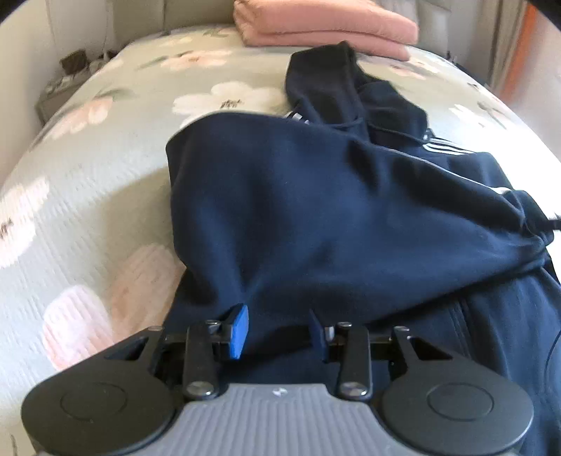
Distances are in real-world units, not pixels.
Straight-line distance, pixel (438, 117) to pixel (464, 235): thirty-six centimetres.
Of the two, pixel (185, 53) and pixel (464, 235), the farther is pixel (185, 53).
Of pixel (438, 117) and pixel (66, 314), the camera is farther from pixel (438, 117).
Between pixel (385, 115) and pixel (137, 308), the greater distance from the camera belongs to pixel (385, 115).
